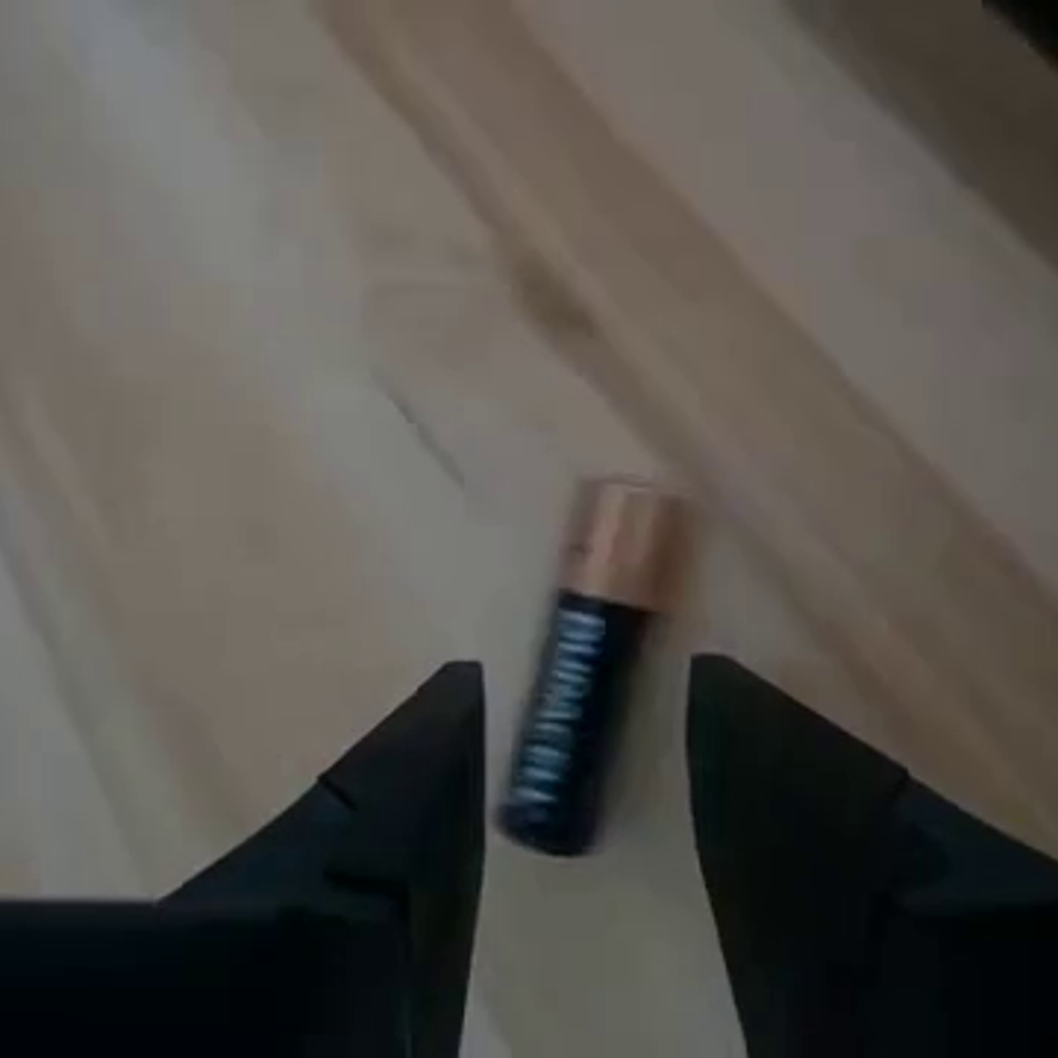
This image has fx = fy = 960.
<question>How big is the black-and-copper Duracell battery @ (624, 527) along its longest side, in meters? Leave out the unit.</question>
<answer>0.05</answer>
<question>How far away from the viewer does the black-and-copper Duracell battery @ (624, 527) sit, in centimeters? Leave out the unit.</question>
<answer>13</answer>
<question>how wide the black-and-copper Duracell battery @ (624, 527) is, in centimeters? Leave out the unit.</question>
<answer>1</answer>
